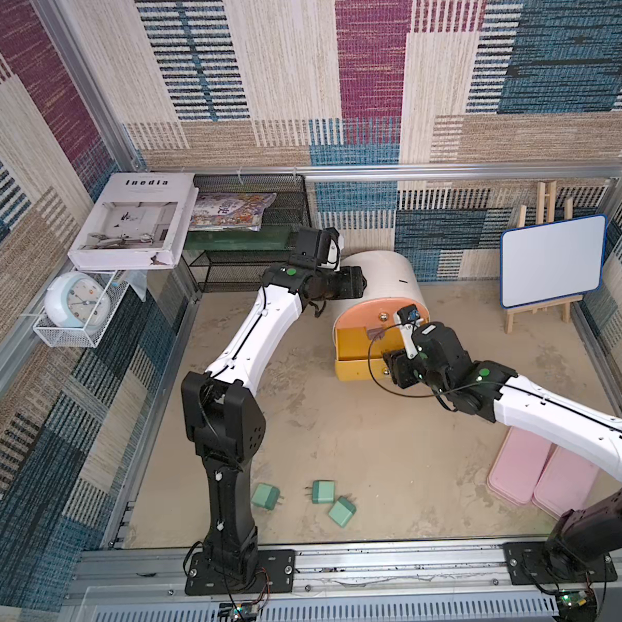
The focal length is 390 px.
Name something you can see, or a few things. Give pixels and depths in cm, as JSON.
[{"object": "green plug", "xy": [267, 496], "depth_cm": 82.0}, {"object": "white Inedia box", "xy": [136, 220], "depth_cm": 76.4}, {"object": "white board on easel", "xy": [548, 263], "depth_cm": 101.7}, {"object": "white alarm clock", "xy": [72, 299], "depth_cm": 65.7}, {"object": "black wire shelf", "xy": [218, 260], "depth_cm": 117.9}, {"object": "colourful picture book", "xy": [233, 211], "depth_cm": 85.6}]
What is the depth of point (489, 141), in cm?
92.5
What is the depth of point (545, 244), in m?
1.013
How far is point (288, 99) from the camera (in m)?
0.836
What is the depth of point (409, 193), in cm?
103.8
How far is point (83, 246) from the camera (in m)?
0.706
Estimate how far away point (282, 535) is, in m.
0.799
